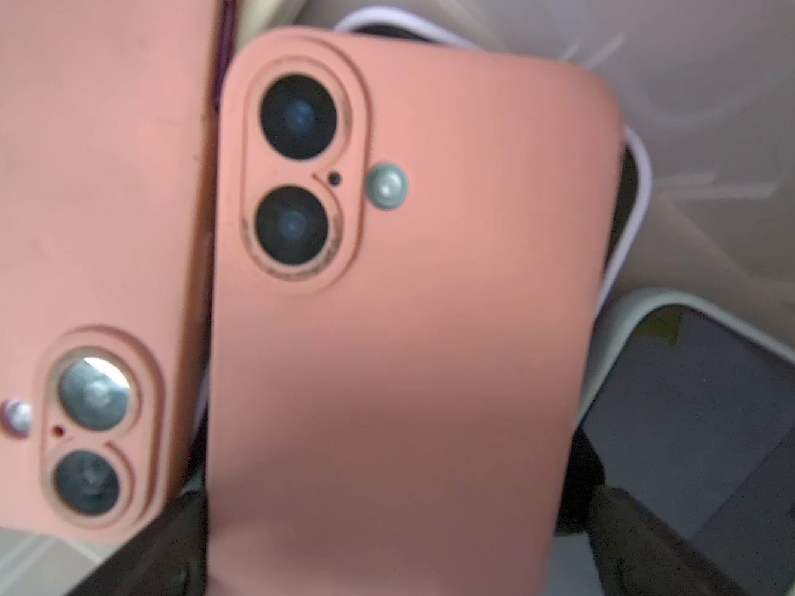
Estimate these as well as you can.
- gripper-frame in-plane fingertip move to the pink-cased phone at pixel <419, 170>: Right 0.7 centimeters and up 7.3 centimeters.
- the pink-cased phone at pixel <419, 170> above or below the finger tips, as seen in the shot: Above.
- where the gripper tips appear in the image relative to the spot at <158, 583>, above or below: Above.
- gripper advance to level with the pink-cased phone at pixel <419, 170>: 1.2 centimeters.
